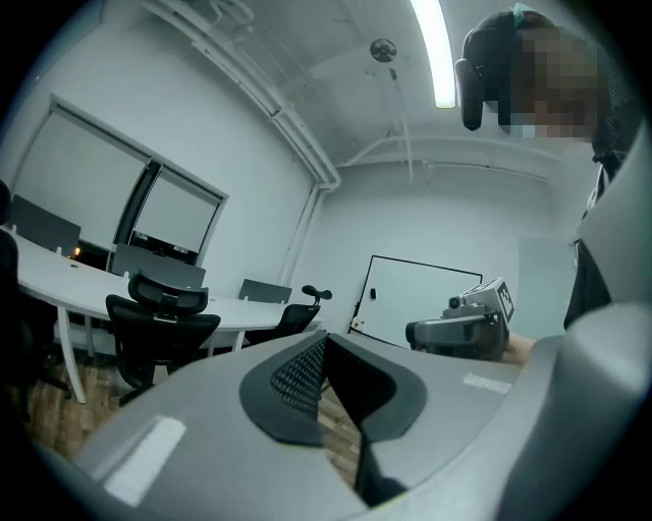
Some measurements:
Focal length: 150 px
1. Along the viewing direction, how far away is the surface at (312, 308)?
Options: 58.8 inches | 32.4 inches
58.8 inches
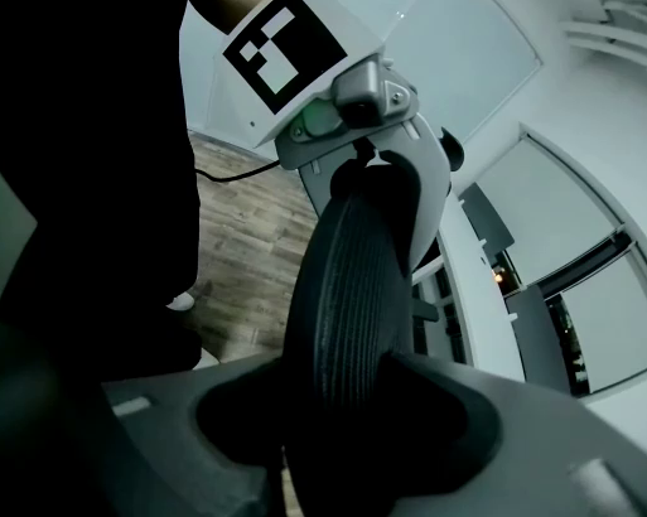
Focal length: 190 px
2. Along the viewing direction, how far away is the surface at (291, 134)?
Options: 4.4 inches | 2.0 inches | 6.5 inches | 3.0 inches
4.4 inches
